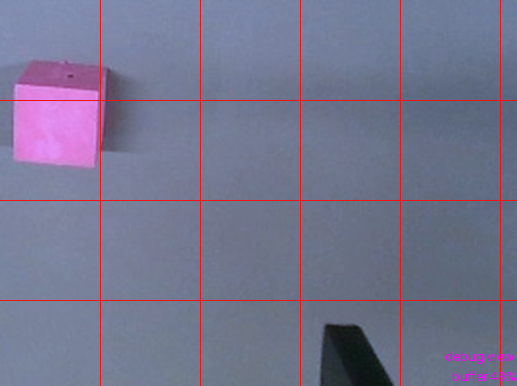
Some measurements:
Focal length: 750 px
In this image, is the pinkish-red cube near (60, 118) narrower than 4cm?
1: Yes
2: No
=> 2: No
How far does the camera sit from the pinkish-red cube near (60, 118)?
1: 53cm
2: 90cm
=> 1: 53cm
